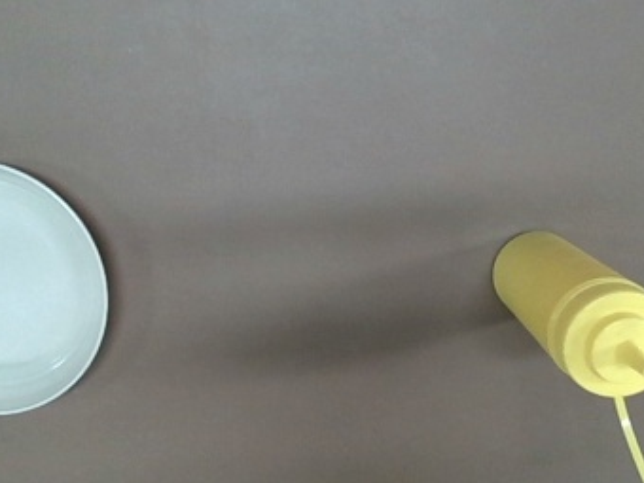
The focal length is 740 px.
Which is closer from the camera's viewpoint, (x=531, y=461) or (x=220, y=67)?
(x=220, y=67)

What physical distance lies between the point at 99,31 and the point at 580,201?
37.1 cm

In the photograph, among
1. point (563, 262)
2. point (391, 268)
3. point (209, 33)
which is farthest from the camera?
point (391, 268)

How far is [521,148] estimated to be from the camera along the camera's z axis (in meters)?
0.543

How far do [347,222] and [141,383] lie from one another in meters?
0.209

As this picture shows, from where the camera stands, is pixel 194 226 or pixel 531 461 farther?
pixel 531 461

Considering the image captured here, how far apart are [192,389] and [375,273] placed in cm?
17.3

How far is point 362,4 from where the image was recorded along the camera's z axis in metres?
0.522

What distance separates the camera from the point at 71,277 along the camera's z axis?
1.809ft

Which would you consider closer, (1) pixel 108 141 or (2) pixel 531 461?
(1) pixel 108 141

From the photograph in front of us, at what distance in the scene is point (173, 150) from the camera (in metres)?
0.540

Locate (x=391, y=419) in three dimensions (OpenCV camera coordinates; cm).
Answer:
(5.5, 14.3, 58.4)

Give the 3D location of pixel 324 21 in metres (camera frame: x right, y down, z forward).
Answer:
(0.001, -0.154, 0.524)

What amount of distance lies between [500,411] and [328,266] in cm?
18.2

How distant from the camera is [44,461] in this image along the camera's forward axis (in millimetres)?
590

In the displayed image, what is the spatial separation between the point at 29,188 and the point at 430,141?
0.972 ft

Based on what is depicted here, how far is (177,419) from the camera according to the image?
58.3 cm

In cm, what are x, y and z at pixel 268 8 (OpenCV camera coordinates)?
(-3.9, -16.4, 52.2)

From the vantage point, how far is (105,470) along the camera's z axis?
23.30 inches

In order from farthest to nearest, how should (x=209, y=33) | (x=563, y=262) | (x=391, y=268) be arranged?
(x=391, y=268) → (x=209, y=33) → (x=563, y=262)

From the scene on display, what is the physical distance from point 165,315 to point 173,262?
43 mm

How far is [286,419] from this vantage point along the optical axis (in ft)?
1.916

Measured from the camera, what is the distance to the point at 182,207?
549mm
